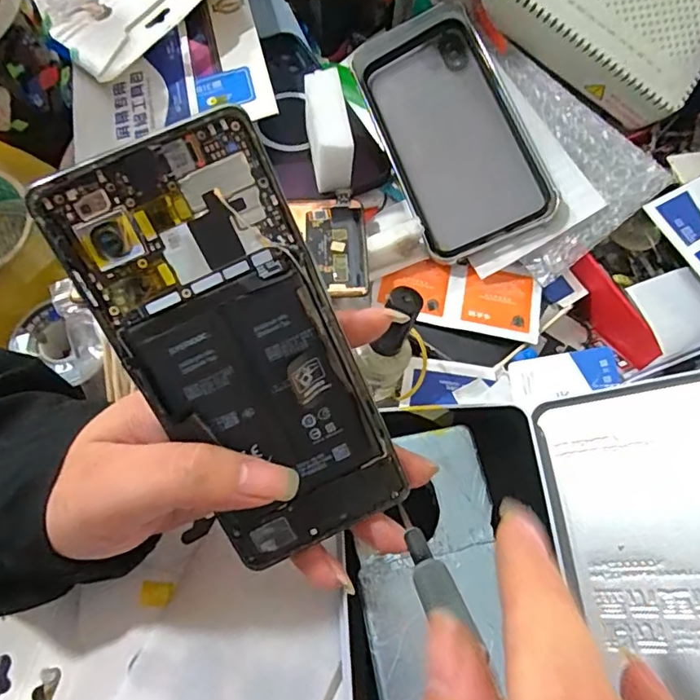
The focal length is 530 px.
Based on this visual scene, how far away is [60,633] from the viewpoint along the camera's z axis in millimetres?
251

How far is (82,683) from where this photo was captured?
245 millimetres

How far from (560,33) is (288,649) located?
14.78 inches

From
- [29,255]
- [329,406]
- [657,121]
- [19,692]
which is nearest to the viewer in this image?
[329,406]

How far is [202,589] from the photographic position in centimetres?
25.8

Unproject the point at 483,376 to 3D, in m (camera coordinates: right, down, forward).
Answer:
(0.076, 0.015, 0.299)

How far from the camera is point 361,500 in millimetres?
216

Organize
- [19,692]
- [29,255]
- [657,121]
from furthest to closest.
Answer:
[657,121] → [29,255] → [19,692]

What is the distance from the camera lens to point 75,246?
0.164m

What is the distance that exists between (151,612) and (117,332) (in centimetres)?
15.1

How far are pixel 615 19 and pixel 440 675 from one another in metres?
0.363

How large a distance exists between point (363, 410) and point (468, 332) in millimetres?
126

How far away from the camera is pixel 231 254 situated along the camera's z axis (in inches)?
7.02

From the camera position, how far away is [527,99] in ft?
1.075

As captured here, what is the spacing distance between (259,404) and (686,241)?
0.824 feet

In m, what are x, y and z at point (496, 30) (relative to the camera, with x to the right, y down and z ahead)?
(0.095, -0.206, 0.330)

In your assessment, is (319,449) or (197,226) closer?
(197,226)

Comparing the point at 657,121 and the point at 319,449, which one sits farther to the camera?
the point at 657,121

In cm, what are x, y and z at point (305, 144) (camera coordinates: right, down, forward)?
(-3.0, -13.8, 34.6)

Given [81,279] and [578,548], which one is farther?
[578,548]

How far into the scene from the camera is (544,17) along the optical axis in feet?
1.025

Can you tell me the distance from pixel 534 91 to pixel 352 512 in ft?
0.916

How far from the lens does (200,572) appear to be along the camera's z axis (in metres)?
0.261
